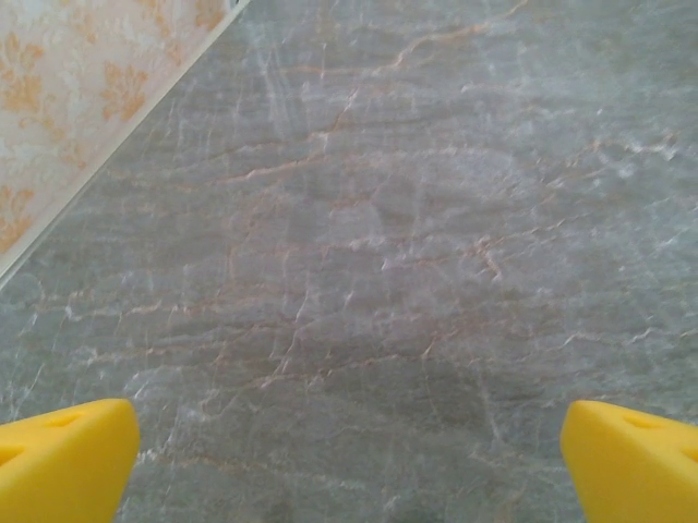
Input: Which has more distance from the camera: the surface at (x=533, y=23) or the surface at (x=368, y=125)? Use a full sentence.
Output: In terms of distance to the camera, between the surface at (x=368, y=125) and the surface at (x=533, y=23) the larger belongs to the surface at (x=533, y=23).
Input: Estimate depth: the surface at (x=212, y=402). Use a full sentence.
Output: The estimated depth of the surface at (x=212, y=402) from the camera is 6.5 inches.
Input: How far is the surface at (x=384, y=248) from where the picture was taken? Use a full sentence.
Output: As far as I can tell, the surface at (x=384, y=248) is 7.7 inches from the camera.
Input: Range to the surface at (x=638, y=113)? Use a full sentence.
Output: The camera sees the surface at (x=638, y=113) at a depth of 8.9 inches.
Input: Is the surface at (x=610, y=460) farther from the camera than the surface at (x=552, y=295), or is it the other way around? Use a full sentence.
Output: Of the surface at (x=610, y=460) and the surface at (x=552, y=295), the more remote from the camera is the surface at (x=552, y=295).
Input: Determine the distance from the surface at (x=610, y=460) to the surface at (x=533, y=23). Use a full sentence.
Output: The actual distance between the surface at (x=610, y=460) and the surface at (x=533, y=23) is close to 11.6 inches.
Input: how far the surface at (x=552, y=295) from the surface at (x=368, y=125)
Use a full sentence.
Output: The direct distance between the surface at (x=552, y=295) and the surface at (x=368, y=125) works out to 5.4 inches.
